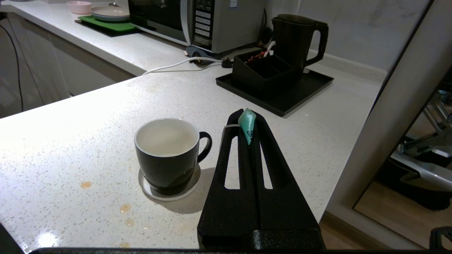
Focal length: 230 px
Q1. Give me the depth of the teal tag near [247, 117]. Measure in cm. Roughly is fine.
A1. The depth is 11 cm.

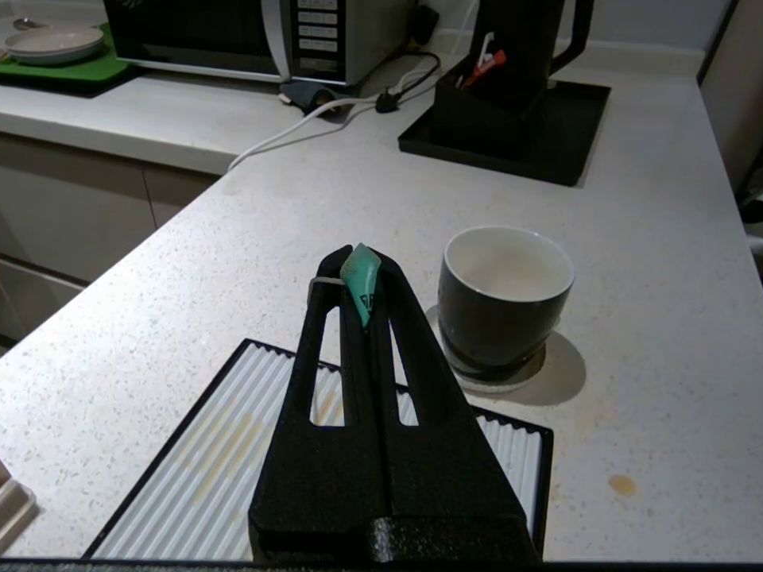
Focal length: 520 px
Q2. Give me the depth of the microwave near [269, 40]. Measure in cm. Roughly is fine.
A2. The depth is 83 cm.

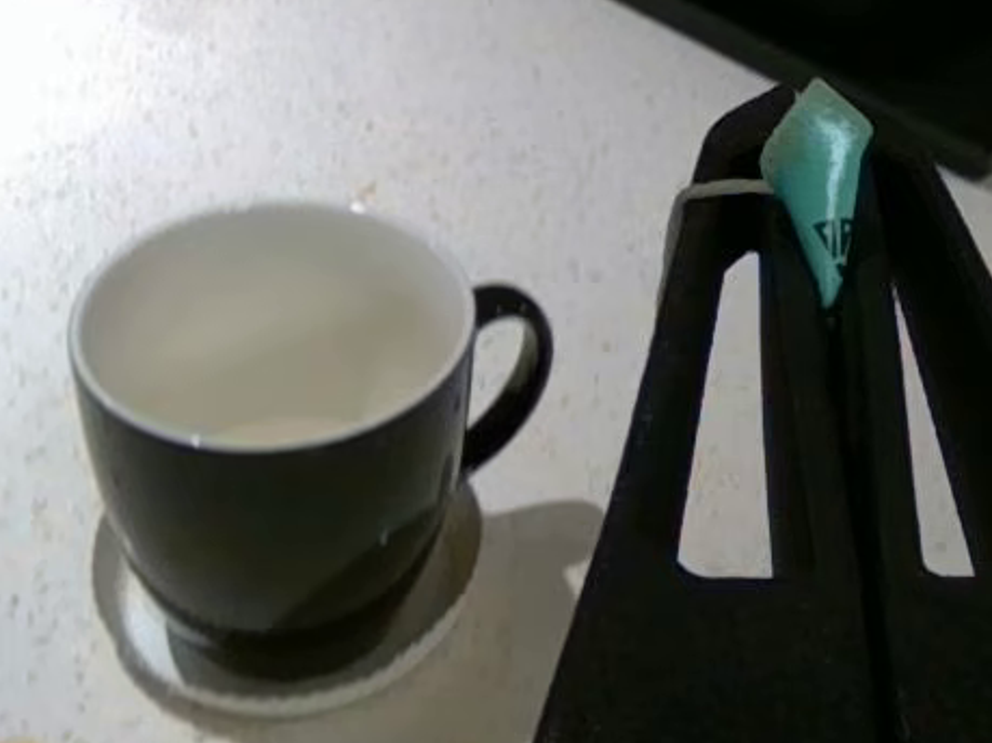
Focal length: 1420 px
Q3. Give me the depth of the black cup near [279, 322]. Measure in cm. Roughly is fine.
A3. The depth is 36 cm.

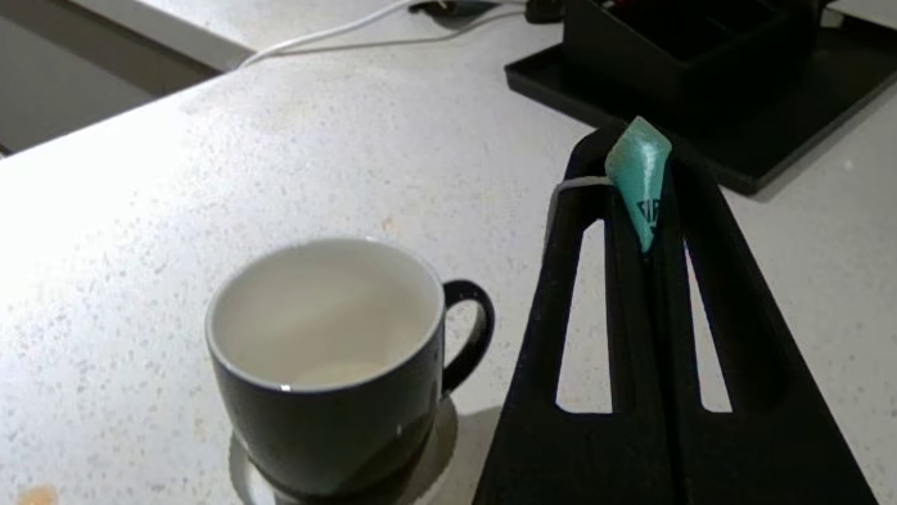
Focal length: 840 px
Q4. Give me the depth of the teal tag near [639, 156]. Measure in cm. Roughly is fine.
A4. The depth is 11 cm.

